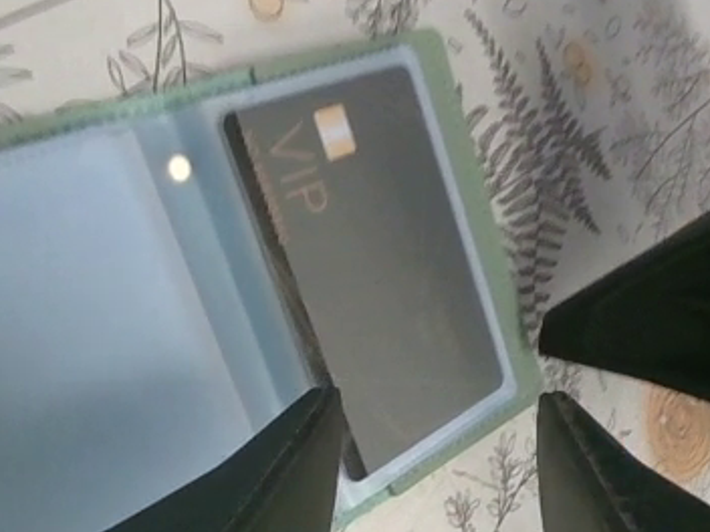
Q: On the horizontal interval spanning the centers of the wallet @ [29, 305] and the dark VIP card @ [337, 162], which end, left or right, is the wallet at?
A) left
B) right
A: A
Q: A hand sweeping in sideways from the left side of the frame would come level with which one first, the wallet or the dark VIP card @ [337, 162]?
A) the wallet
B) the dark VIP card
A: A
Q: If you crop this photo a little at a time from the bottom edge, which of the wallet or the dark VIP card @ [337, 162] gets cut off first?
A) the dark VIP card
B) the wallet
A: B
